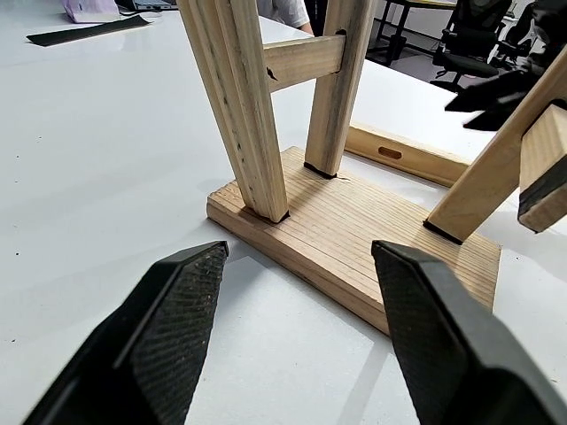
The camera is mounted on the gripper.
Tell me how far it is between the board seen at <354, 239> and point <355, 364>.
Approx. 93 millimetres
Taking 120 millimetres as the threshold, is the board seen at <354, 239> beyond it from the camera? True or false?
True
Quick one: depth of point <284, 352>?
Approx. 178 millimetres
